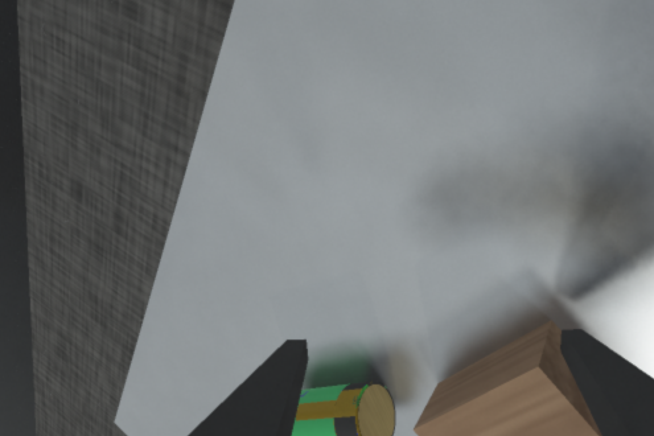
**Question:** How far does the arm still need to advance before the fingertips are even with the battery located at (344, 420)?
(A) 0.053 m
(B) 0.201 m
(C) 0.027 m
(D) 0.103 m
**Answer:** C

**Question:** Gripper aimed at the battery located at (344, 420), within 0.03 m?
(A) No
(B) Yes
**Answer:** A

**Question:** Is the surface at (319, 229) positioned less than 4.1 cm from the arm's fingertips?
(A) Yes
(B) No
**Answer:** B

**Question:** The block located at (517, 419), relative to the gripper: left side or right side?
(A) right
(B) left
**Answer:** A

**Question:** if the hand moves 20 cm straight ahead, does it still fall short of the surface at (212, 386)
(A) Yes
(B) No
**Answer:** B

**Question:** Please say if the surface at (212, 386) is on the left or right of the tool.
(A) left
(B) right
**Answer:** A

